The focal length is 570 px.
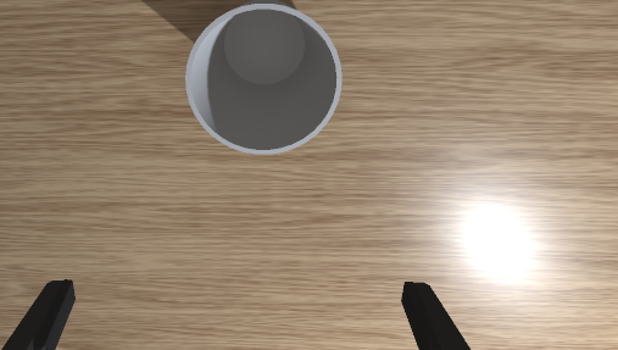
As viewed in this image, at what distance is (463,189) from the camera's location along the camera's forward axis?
465 millimetres

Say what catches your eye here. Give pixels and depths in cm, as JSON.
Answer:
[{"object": "cup", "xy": [263, 78], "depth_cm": 40.9}]

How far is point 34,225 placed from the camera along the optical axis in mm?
456

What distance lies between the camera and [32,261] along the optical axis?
0.473 m

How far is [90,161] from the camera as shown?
433mm

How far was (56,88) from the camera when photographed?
405 mm

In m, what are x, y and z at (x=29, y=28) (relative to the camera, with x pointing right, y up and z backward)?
(-0.196, 0.103, -0.384)

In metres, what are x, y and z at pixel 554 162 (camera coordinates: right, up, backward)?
(0.183, 0.009, -0.459)

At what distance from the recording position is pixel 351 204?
1.527 ft

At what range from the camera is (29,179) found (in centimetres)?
43.7

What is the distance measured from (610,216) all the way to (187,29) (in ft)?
1.180

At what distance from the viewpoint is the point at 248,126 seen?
36.2 centimetres
